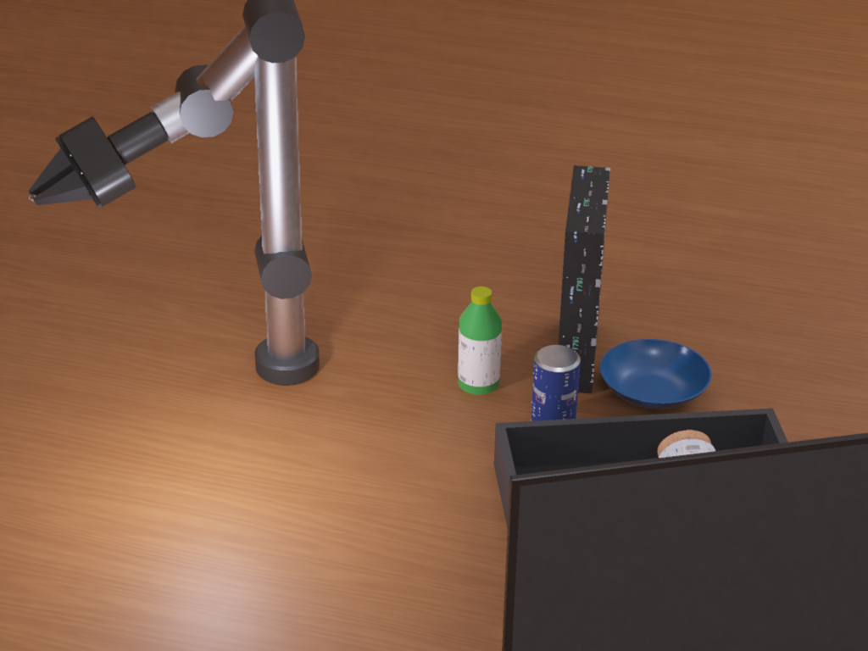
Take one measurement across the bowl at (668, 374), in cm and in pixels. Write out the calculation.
True size ~ 16.5 cm
Opposite edges: (602, 374), (711, 374)
Size in pixels = 711 - 602 = 109 px
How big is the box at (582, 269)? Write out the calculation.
True size ~ 28.1 cm
Opposite edges: (576, 350), (590, 166)
Size in pixels = sqrt((590 - 576)**2 + (350 - 166)**2) = 185 px
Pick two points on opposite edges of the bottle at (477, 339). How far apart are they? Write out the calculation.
True size ~ 6.2 cm
Opposite edges: (458, 339), (500, 340)
Size in pixels = sqrt((500 - 458)**2 + (340 - 339)**2) = 42 px
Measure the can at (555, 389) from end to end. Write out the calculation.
True size ~ 10.8 cm
Opposite edges: (554, 419), (558, 344)
Size in pixels = sqrt((558 - 554)**2 + (419 - 344)**2) = 75 px
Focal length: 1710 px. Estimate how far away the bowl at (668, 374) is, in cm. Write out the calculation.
Distance from the camera = focal length * true size / size in pixels = 1710 * 16.5 / 109 = 258.9 cm
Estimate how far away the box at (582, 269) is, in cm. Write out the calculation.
Distance from the camera = focal length * true size / size in pixels = 1710 * 28.1 / 185 = 259.7 cm
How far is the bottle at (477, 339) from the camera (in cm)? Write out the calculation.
Distance from the camera = focal length * true size / size in pixels = 1710 * 6.2 / 42 = 252.4 cm
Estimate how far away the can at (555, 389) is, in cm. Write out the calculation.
Distance from the camera = focal length * true size / size in pixels = 1710 * 10.8 / 75 = 246.2 cm
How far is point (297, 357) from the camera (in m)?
2.606
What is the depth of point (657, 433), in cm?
243.5
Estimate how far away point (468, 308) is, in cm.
254.1
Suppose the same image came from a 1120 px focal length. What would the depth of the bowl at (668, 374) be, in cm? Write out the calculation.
Distance from the camera = focal length * true size / size in pixels = 1120 * 16.5 / 109 = 169.5 cm
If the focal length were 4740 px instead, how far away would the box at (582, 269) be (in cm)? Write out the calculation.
Distance from the camera = focal length * true size / size in pixels = 4740 * 28.1 / 185 = 720.0 cm
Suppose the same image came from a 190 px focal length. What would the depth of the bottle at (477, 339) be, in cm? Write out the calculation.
Distance from the camera = focal length * true size / size in pixels = 190 * 6.2 / 42 = 28.0 cm
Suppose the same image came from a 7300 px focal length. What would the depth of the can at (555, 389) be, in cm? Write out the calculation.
Distance from the camera = focal length * true size / size in pixels = 7300 * 10.8 / 75 = 1051.2 cm
